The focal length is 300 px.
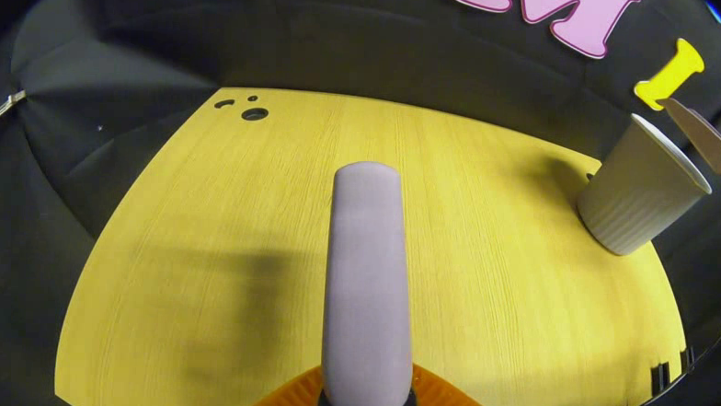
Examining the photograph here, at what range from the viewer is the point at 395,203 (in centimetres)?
13.6

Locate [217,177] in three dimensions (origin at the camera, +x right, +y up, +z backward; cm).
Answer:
(-21.1, 4.8, -39.8)

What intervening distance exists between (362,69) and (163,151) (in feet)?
1.379

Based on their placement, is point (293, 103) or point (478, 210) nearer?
point (478, 210)

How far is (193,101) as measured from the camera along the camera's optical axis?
0.602m

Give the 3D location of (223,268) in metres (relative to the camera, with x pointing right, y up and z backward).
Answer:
(-0.156, -0.081, -0.301)

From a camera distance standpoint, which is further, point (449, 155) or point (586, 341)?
point (449, 155)

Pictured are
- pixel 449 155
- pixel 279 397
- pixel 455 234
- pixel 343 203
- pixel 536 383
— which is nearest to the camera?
pixel 279 397

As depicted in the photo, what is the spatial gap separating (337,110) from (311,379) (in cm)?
55.7

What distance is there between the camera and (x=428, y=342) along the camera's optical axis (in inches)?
10.82

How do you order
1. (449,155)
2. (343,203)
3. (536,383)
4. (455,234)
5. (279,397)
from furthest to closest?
(449,155), (455,234), (536,383), (343,203), (279,397)

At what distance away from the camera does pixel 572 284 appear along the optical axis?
0.360m

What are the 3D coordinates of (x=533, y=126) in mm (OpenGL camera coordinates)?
(426, 227, -619)

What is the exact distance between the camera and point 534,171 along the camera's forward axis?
552mm

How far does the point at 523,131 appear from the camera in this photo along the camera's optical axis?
25.16 inches

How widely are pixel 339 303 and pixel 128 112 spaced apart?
741 millimetres

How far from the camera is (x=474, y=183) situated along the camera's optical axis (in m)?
0.479

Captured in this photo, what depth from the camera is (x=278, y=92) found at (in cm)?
60.8

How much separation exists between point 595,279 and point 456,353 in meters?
0.325

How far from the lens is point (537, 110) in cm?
57.3

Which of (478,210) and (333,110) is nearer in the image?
(478,210)

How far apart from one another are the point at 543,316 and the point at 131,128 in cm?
92.3

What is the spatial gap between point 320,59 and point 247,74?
0.561 ft
